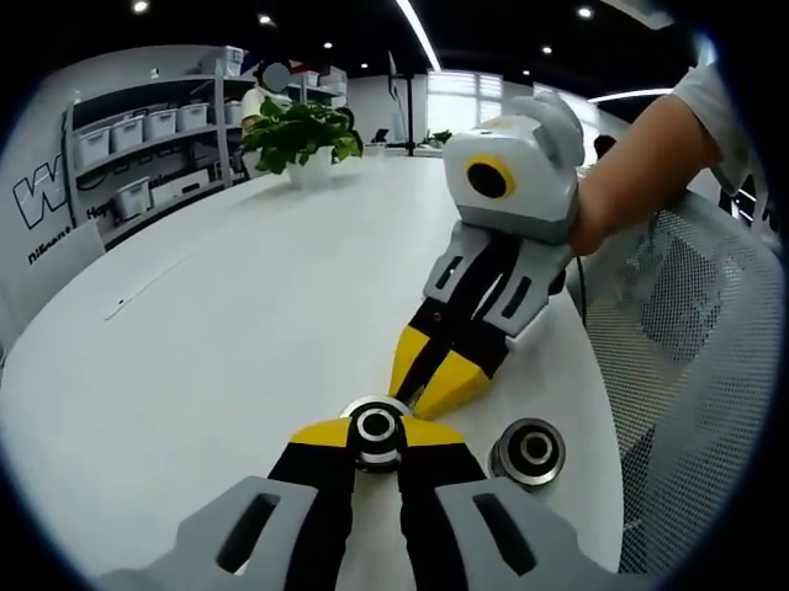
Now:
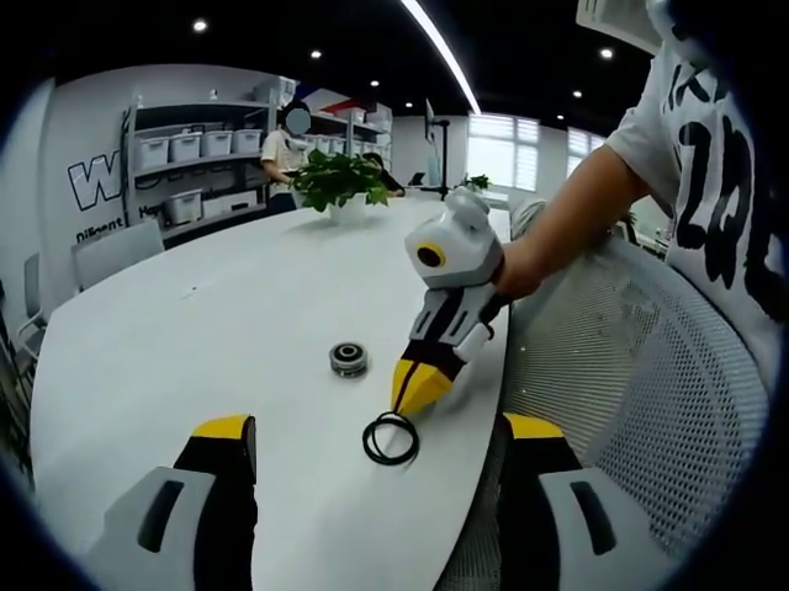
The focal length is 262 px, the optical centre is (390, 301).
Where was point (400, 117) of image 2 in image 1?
[355, 79]
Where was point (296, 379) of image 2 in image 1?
hidden
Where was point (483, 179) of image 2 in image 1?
[447, 134]
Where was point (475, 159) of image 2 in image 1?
[435, 116]
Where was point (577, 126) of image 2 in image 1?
[543, 82]
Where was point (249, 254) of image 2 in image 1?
[193, 238]
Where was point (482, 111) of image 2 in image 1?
[443, 68]
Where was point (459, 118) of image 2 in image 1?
[417, 76]
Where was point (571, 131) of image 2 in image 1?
[537, 86]
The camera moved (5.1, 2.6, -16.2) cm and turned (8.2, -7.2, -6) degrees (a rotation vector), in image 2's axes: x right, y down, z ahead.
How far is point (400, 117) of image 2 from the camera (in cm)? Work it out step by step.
In image 1: (355, 79)
Lens distortion: too large to triangulate
Estimated depth ≈ 493.7 cm
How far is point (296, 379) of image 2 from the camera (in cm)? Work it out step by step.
In image 1: hidden, so can't triangulate
Estimated depth ≈ 26.3 cm
